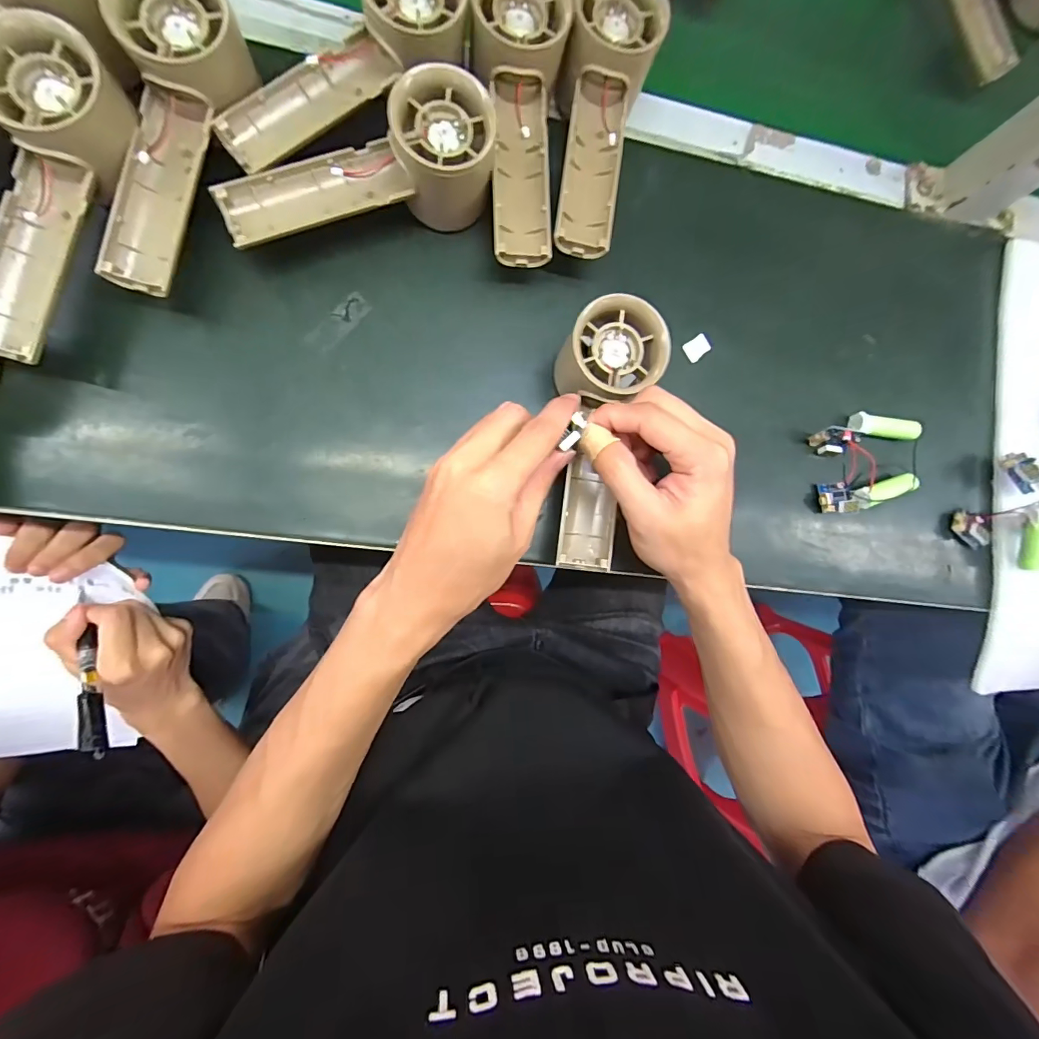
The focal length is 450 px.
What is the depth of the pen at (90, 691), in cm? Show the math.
Edges: (93, 625), (93, 758)
Physical size across the line of sight ≈ 10.3 cm
Size in the image = 758 − 625 = 133 px
Distance = focal length × physical size ÷ size in the image = 450 × 10.3 ÷ 133 = 34.8 cm
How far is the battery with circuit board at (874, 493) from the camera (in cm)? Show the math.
Edges: (816, 499), (920, 484)
Physical size across the line of sight ≈ 7.6 cm
Size in the image = √((920 − 816)² + (499 − 484)²) = 105 px
Distance = focal length × physical size ÷ size in the image = 450 × 7.6 ÷ 105 = 32.6 cm
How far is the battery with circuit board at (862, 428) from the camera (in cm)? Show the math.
Edges: (805, 441), (919, 422)
Physical size across the line of sight ≈ 8.4 cm
Size in the image = √((919 − 805)² + (441 − 422)²) = 116 px
Distance = focal length × physical size ÷ size in the image = 450 × 8.4 ÷ 116 = 32.6 cm
